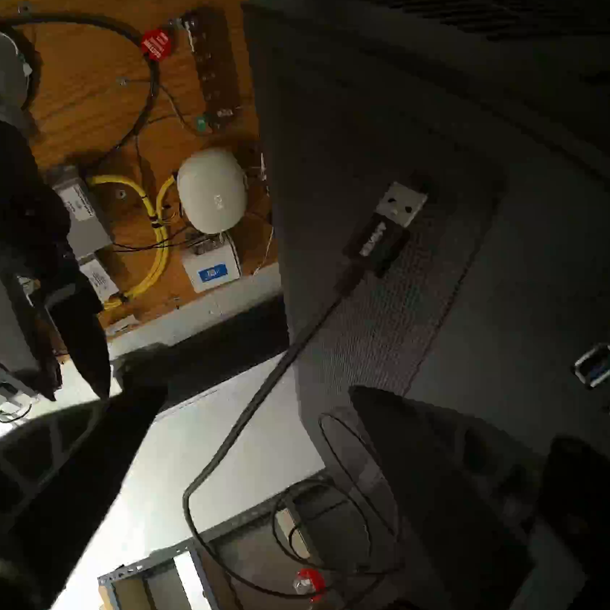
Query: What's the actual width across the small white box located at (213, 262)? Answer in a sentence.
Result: The width of the small white box located at (213, 262) is 0.209m.
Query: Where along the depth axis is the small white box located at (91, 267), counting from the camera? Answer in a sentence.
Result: The camera depth at the small white box located at (91, 267) is 1.152m.
